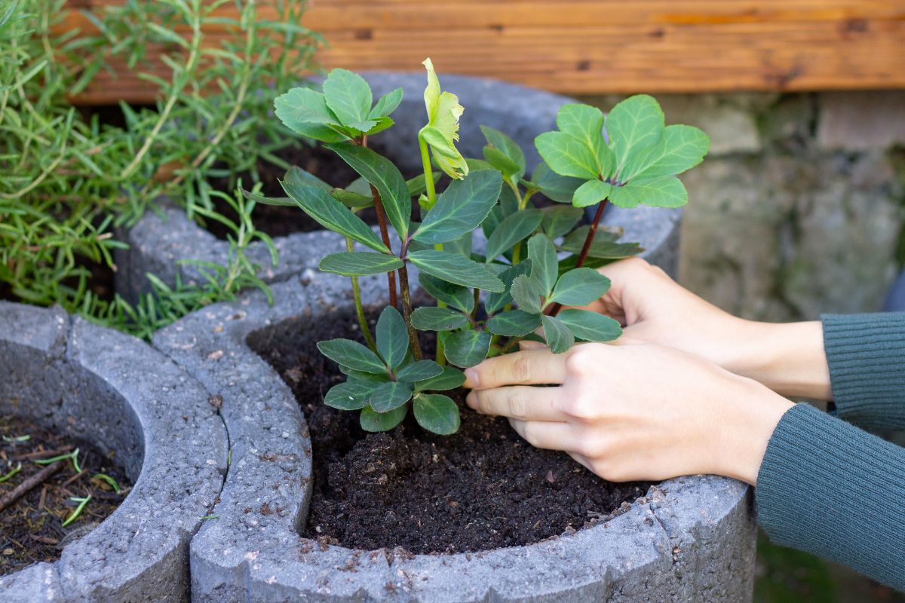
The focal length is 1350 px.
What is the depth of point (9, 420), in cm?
83.2
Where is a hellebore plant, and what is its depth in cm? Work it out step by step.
Position in the image: (449, 221)
Edge pixels: (318, 344), (706, 139)
Span in the image = sqrt((706 - 318)^2 + (344 - 139)^2) = 439 px
Real span: about 23.6 cm
Depth = focal length * real span / span in the image = 1350 * 23.6 / 439 = 72.6 cm
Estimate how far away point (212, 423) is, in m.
0.747
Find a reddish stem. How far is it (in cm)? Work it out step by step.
Position in the image: (383, 229)
Edge pixels: (363, 135), (395, 307)
Span in the image = sqrt((395 - 363)^2 + (307 - 135)^2) = 175 px
Real span: about 9.3 cm
Depth = focal length * real span / span in the image = 1350 * 9.3 / 175 = 71.7 cm
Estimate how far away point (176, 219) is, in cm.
93.3
